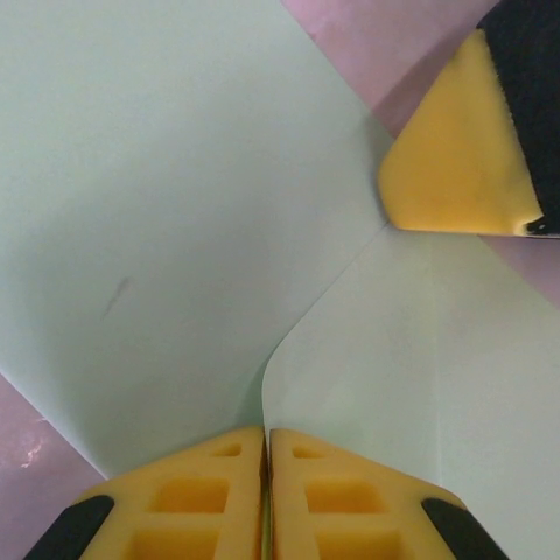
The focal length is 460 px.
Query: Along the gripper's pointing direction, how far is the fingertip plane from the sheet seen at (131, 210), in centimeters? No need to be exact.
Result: 2 cm
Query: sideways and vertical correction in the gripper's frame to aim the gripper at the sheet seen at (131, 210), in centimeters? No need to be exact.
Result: left by 3 cm; up by 4 cm
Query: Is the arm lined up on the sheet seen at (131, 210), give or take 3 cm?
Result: no
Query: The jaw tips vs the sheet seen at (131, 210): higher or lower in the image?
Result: lower
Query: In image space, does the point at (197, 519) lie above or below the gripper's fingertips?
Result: below
